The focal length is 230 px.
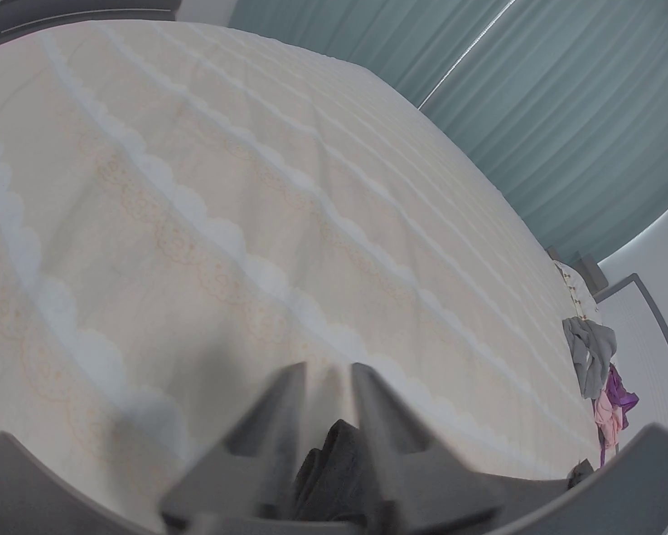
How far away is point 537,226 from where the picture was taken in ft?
4.199

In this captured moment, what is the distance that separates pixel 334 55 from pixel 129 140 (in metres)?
1.700

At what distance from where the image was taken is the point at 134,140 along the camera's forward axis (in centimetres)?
10.2

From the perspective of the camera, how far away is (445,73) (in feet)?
3.275

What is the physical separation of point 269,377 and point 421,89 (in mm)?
1593

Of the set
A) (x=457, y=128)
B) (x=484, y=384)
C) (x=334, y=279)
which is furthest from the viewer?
(x=457, y=128)

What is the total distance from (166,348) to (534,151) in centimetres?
173.9

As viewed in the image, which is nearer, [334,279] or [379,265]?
[334,279]

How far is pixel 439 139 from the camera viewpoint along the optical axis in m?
0.708

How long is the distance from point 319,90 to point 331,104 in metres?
0.047

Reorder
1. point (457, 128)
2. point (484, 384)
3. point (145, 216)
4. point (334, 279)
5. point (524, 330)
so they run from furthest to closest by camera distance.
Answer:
point (457, 128), point (524, 330), point (484, 384), point (334, 279), point (145, 216)

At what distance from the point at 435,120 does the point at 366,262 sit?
1.474 metres

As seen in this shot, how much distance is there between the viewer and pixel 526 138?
39.66 inches

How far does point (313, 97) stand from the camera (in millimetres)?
279

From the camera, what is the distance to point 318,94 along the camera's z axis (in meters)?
0.300

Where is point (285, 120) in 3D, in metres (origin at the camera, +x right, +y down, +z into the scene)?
(-0.048, -0.146, 0.205)

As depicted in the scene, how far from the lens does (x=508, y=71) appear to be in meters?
0.837

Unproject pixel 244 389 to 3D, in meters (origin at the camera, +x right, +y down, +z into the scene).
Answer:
(-0.036, 0.050, 0.086)

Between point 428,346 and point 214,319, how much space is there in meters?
0.136

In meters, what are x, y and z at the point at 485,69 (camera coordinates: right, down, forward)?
(0.860, -1.082, 0.891)

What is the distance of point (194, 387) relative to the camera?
2.98 inches

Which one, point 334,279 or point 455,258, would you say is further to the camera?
point 455,258

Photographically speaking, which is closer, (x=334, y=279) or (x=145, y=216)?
(x=145, y=216)
